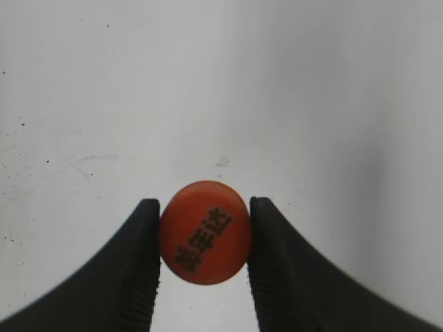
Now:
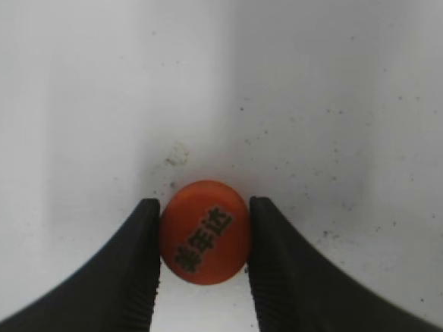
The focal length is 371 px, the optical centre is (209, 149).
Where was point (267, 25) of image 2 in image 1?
[273, 110]
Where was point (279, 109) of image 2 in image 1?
[276, 148]
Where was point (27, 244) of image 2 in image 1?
hidden
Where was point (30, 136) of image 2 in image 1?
[156, 150]
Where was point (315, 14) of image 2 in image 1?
[295, 107]
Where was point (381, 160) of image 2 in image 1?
[321, 175]
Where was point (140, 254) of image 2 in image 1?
on the gripper
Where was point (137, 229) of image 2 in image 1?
on the gripper
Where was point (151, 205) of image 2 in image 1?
on the gripper
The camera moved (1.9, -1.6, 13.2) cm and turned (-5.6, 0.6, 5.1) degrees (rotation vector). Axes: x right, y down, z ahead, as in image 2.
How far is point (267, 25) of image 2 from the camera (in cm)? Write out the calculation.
In image 1: (273, 110)
Lens distortion: small
Corrected for the turn = (273, 110) rotated by (5.6, -0.6, -5.1) degrees = (265, 67)
Disparity in y = 67 - 25 = 42 px
Pixels from centre = 67 - 149 = -82 px
Depth = (focal length * move down - pixels from centre * move ahead) / disparity = (371 * (-1.6) - (-82) * 13.2) / 42 = (-593.6 - (-1082.4)) / 42 = 488.8 / 42 = 11.6 cm
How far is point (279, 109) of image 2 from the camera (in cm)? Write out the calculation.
In image 1: (276, 148)
Lens distortion: small
Corrected for the turn = (276, 148) rotated by (5.6, -0.6, -5.1) degrees = (270, 106)
Disparity in x = 270 - 279 = -9 px, too small to triangulate
Estimated depth ~ 11.3 cm
